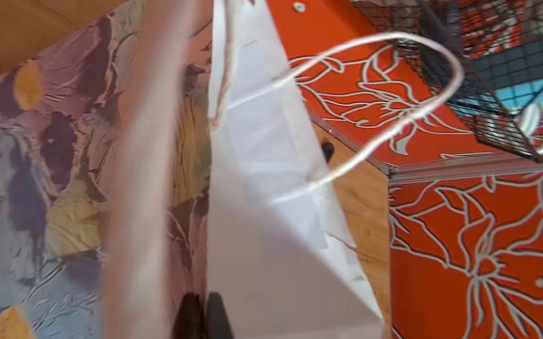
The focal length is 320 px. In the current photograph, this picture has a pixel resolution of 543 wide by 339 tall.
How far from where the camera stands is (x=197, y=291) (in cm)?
9.1

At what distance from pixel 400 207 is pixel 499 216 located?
7.63 inches

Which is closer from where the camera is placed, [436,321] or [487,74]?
[487,74]

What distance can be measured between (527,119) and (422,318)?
1.823 ft

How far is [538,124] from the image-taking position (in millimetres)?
420

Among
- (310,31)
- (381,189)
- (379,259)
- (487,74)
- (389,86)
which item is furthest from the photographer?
(381,189)

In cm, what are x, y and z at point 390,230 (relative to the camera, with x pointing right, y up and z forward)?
(28.9, -13.7, 94.0)

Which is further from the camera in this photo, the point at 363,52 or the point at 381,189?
the point at 381,189

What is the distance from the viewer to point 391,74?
23.45 inches

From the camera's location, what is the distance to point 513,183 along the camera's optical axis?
81.0cm

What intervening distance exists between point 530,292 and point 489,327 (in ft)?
0.310

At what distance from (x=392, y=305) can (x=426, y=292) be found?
83 millimetres

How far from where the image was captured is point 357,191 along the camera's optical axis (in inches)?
30.84

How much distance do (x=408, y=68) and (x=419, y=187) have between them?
42.4 cm

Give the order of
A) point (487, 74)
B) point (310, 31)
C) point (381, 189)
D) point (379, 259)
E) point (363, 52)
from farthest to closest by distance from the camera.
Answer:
point (381, 189) → point (379, 259) → point (363, 52) → point (310, 31) → point (487, 74)

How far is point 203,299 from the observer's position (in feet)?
0.297

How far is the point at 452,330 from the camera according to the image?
796mm

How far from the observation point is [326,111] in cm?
71.0

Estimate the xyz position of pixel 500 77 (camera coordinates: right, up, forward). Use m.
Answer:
(0.221, 0.088, 0.369)

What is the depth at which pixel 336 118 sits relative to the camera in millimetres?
733

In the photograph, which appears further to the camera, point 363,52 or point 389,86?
point 389,86

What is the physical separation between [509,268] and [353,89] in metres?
0.453

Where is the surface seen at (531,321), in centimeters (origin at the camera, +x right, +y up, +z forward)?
(44.5, -24.6, 72.9)
